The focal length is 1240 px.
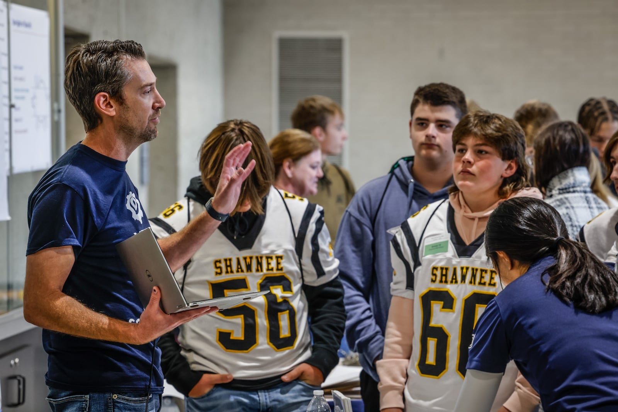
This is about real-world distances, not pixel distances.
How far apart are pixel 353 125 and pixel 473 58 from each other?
186 cm

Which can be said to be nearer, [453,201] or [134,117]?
[134,117]

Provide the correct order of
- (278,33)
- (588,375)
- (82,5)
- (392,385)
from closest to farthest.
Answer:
(588,375) → (392,385) → (82,5) → (278,33)

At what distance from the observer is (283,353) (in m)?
4.00

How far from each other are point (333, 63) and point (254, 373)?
13.3 meters

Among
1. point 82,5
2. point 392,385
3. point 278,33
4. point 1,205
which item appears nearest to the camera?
point 392,385

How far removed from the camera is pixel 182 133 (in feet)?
43.8

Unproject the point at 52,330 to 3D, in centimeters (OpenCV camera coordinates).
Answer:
(-56, 27, 272)

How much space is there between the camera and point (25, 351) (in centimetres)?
557

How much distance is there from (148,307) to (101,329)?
12cm

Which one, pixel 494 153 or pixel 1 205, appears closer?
pixel 494 153

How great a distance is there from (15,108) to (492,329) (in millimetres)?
3415

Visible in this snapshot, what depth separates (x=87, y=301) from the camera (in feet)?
9.22

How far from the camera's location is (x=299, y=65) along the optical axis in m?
17.1

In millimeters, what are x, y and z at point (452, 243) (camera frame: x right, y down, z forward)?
(469, 123, 4031)

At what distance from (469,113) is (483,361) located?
1486 mm

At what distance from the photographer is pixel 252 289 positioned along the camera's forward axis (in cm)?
400

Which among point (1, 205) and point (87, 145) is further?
point (1, 205)

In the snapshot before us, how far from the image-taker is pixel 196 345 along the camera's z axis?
4.03m

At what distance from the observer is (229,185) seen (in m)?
3.42

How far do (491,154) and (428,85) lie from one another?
101 cm

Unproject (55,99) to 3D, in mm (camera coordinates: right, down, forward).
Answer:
(-1335, -561, 6527)

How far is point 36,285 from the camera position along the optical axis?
8.65 feet
